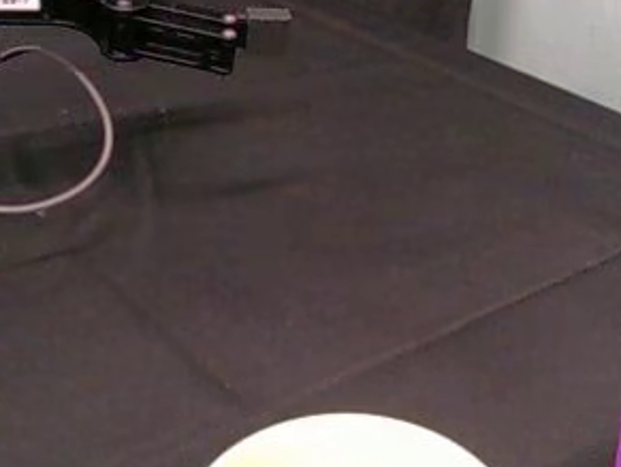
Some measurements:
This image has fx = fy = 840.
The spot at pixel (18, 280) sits 368 millimetres from the camera.
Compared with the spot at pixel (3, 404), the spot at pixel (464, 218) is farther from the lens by 125 millimetres.
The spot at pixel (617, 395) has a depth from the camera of 309 millimetres.
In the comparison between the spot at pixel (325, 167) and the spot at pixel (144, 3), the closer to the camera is the spot at pixel (144, 3).
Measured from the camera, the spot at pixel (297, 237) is 404 millimetres away.
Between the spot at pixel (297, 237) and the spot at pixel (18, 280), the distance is 128 millimetres.
